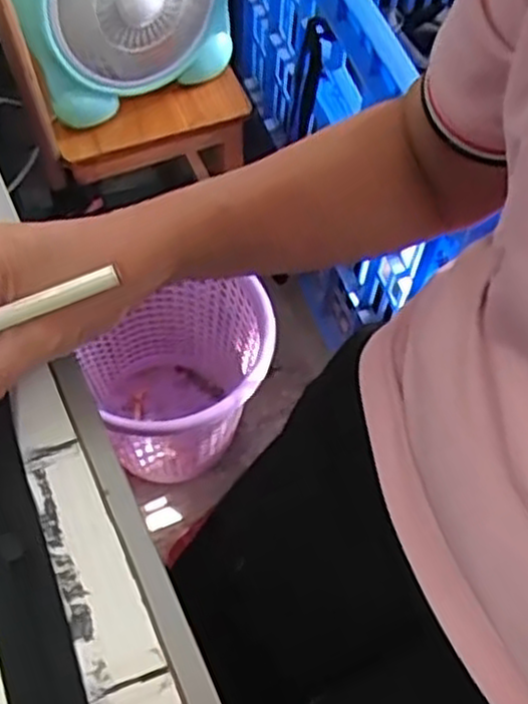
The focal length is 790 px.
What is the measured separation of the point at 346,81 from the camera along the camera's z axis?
893 millimetres

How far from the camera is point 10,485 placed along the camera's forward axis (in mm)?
349

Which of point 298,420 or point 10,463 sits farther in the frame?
point 298,420

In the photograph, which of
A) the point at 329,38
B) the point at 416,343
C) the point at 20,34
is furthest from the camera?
the point at 329,38

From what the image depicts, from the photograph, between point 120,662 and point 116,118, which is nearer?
point 120,662

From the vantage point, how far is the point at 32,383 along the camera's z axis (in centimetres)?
36.4

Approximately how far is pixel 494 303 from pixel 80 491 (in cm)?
20.6

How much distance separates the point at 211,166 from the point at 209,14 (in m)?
0.186

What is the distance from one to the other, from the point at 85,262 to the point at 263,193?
0.377 feet

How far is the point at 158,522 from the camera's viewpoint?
1099 mm

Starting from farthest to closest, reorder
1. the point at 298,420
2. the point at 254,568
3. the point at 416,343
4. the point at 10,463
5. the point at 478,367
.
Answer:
1. the point at 298,420
2. the point at 254,568
3. the point at 416,343
4. the point at 478,367
5. the point at 10,463

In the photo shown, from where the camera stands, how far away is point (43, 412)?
36.6 centimetres

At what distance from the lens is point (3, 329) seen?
333 millimetres

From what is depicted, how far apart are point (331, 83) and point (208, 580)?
1.968 feet

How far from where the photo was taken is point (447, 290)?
0.443 m

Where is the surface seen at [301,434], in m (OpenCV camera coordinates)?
(0.027, 0.060, 0.564)

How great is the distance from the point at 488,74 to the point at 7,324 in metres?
0.232

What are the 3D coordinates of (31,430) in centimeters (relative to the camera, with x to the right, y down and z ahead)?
(-10.9, 3.7, 36.4)

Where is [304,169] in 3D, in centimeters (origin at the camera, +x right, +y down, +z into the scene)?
(2.1, -9.6, 42.6)

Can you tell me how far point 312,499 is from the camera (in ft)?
1.727

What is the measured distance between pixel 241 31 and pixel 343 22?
1.046 feet

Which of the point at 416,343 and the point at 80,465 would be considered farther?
the point at 416,343

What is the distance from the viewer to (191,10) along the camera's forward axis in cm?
86.0
